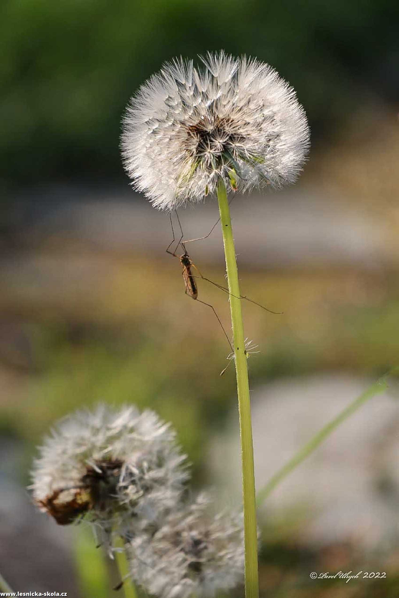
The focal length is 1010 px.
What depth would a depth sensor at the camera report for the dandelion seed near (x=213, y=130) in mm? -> 244
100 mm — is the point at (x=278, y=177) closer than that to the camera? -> no
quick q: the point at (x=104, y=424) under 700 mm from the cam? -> yes
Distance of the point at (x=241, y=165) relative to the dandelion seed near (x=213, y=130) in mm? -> 11
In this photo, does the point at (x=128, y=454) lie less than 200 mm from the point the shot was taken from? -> no
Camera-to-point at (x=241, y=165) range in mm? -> 244
